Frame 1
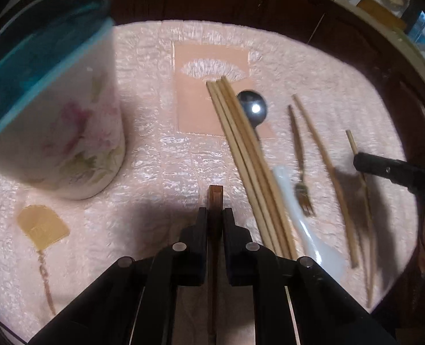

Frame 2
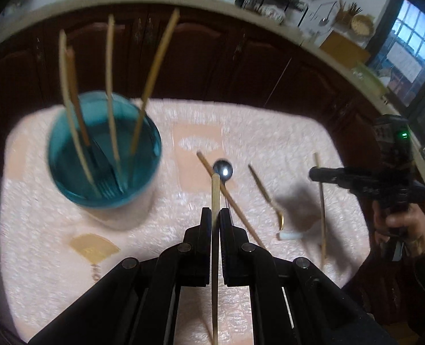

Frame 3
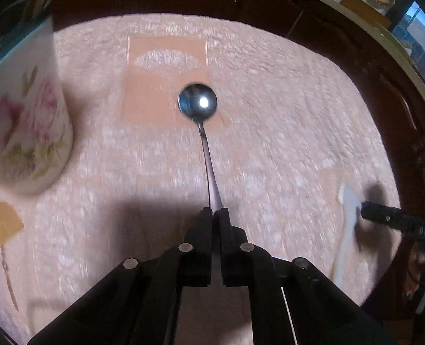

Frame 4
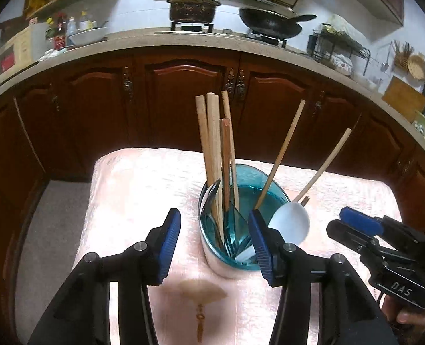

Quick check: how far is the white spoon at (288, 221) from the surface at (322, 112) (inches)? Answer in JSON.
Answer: {"result_in": 31.8}
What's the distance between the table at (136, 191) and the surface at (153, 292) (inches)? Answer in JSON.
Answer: {"result_in": 7.0}
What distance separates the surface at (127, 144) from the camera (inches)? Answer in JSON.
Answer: {"result_in": 30.0}
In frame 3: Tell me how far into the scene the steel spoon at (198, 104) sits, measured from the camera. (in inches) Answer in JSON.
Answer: {"result_in": 6.0}
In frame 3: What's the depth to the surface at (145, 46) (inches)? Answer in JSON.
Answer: {"result_in": 6.2}
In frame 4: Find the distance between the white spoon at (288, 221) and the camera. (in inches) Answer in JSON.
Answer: {"result_in": 7.2}
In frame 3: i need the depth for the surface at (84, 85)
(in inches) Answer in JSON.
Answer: {"result_in": 5.3}
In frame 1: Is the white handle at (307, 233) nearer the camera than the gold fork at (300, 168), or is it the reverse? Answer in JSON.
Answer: {"result": "white handle"}
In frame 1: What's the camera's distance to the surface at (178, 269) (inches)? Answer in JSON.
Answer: {"result_in": 2.7}
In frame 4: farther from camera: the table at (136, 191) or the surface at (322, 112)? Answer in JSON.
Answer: {"result": "surface at (322, 112)"}
